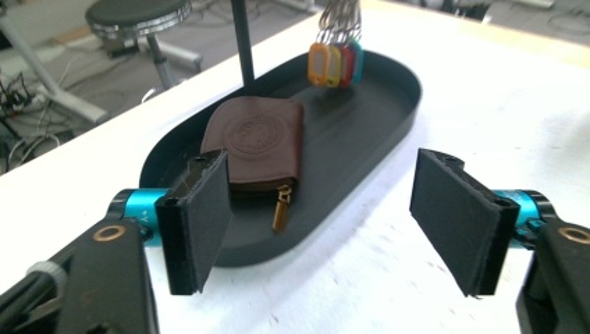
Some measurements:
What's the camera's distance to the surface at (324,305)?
Roughly 195mm.
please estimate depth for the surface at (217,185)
Roughly 92mm.
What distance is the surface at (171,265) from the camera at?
Roughly 75mm.
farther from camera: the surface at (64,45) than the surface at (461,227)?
Yes.
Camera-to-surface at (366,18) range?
Roughly 492mm.
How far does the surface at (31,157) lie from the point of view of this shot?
Roughly 1241mm.
